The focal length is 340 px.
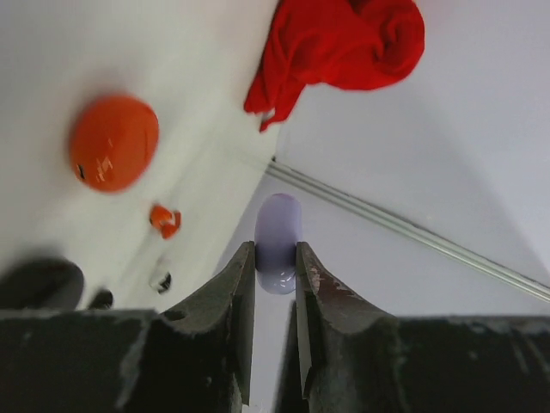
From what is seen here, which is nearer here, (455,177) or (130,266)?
(130,266)

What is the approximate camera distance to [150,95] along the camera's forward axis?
0.622 feet

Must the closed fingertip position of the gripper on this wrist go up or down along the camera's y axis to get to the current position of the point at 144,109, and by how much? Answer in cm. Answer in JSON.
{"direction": "up", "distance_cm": 6.4}

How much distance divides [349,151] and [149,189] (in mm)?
571

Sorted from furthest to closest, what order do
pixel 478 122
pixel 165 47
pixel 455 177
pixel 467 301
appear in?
1. pixel 467 301
2. pixel 455 177
3. pixel 478 122
4. pixel 165 47

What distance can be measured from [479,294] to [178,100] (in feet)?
3.139

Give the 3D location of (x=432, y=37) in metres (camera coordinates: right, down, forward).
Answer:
(0.202, -0.224, 0.441)

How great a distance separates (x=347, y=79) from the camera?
0.392m

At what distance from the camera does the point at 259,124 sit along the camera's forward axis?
0.531 meters

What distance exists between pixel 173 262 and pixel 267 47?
26.7cm

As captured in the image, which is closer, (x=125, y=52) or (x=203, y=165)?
(x=125, y=52)

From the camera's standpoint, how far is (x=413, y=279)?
0.887 meters

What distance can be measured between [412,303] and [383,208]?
25.7cm

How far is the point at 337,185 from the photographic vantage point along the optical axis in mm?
905

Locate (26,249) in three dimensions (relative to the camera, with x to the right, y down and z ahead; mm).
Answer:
(-113, 20, 147)

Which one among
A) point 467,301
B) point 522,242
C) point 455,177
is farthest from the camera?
point 467,301

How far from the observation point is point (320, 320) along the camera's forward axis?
0.226 feet

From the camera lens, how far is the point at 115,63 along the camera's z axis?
15.0 cm

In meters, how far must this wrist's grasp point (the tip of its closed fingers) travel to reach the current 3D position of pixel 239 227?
0.731

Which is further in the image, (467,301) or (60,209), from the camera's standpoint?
(467,301)

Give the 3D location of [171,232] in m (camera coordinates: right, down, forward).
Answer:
(-0.100, 0.025, 0.307)

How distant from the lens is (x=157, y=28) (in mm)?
168

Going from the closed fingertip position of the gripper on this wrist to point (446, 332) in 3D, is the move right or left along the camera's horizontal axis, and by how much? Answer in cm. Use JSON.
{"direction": "right", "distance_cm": 1.9}

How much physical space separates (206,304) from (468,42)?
0.491m

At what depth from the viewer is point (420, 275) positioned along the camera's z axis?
2.927ft

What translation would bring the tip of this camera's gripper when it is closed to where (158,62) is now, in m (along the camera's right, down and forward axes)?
(-0.064, -0.098, 0.033)

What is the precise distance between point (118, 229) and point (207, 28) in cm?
14.6
